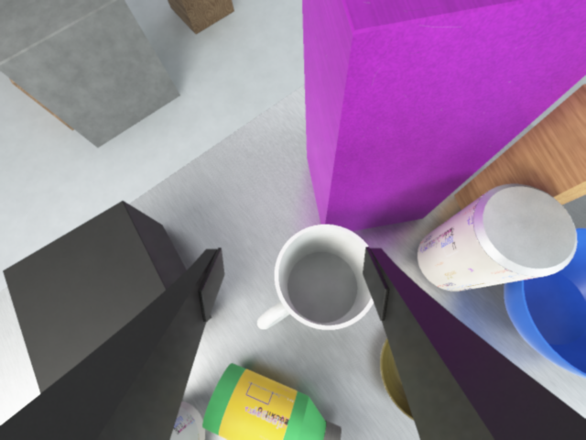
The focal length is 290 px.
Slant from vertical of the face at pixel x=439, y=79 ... 0 deg
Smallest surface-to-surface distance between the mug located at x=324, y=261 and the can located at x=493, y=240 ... 6.5 cm
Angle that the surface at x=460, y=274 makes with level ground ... 90 deg
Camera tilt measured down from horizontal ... 71 deg
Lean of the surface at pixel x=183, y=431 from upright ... 0 deg
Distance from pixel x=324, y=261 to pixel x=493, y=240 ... 16.0 cm
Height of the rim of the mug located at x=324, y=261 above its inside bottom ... 9.0 cm
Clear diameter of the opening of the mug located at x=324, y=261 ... 7.4 cm
